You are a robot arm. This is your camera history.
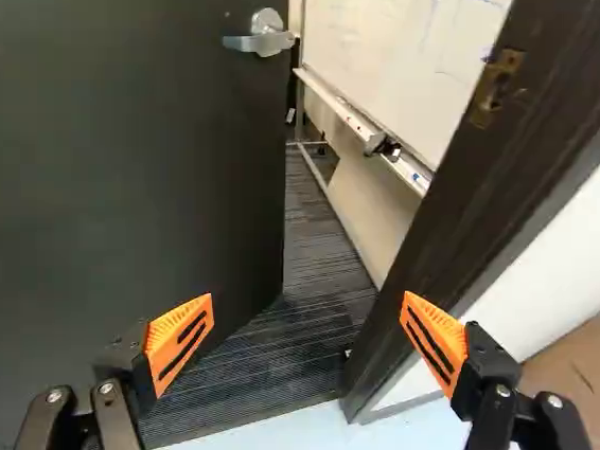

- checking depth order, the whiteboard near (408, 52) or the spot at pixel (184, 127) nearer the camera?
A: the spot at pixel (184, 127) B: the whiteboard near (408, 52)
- A
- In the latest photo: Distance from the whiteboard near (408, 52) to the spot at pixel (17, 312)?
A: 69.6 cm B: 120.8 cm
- B
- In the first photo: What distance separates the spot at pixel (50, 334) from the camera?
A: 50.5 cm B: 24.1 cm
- A
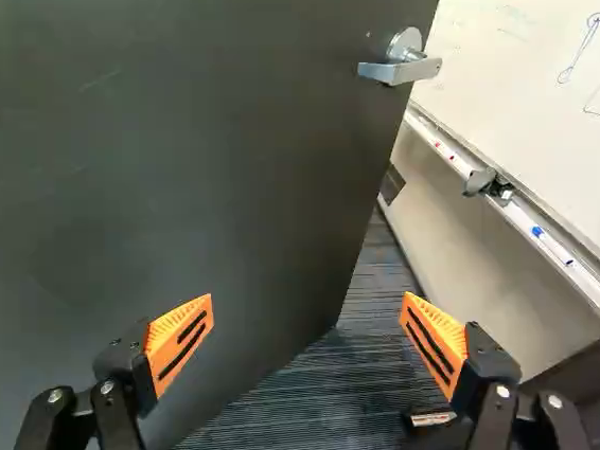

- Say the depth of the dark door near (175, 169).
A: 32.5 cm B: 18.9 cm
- A
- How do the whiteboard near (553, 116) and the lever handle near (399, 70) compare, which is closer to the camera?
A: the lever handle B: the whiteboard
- A
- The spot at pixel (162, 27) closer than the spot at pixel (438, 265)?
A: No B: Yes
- B
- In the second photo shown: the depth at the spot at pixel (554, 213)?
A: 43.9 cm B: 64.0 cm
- B
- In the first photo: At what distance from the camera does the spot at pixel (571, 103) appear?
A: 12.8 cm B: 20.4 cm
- B
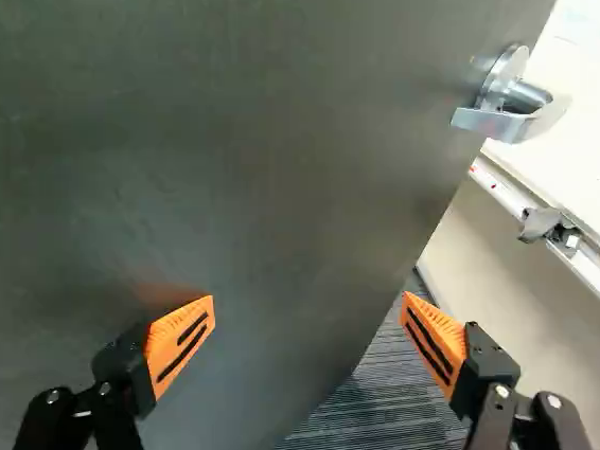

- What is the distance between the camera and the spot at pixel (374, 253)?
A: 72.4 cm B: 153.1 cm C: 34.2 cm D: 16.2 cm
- C
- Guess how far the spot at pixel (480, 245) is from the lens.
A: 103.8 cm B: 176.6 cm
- A
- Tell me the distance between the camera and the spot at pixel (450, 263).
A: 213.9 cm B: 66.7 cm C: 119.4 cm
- C
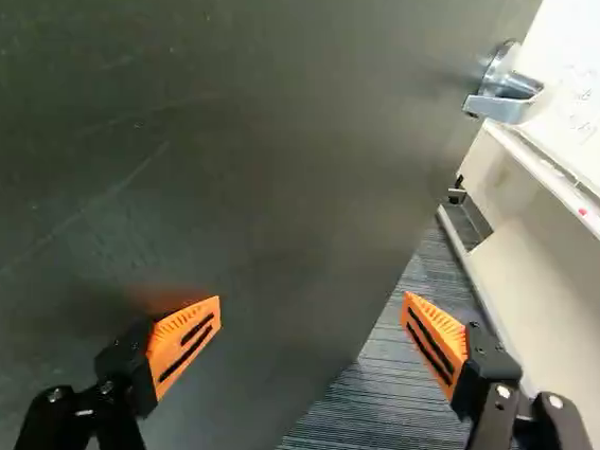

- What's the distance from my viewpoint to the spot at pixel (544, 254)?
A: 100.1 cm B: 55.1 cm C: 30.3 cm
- A
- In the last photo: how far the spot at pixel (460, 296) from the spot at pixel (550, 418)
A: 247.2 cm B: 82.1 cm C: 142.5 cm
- C
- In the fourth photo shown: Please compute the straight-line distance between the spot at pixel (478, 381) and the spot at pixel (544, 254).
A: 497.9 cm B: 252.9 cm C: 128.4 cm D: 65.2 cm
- C
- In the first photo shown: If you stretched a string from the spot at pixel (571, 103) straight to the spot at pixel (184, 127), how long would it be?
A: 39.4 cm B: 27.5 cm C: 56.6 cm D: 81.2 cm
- C
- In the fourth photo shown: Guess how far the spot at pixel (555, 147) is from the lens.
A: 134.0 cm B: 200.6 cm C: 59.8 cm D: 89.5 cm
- D
